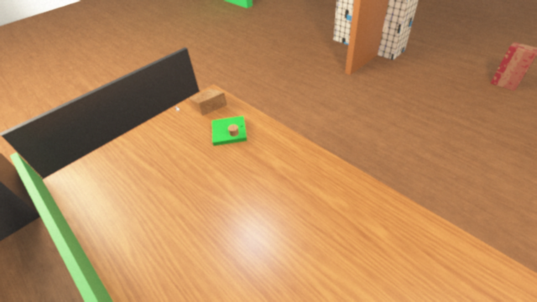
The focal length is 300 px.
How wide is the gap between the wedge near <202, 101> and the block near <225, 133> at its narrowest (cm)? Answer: 8
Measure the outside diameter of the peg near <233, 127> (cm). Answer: 4
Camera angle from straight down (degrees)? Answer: 44
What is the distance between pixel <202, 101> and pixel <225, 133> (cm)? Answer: 19
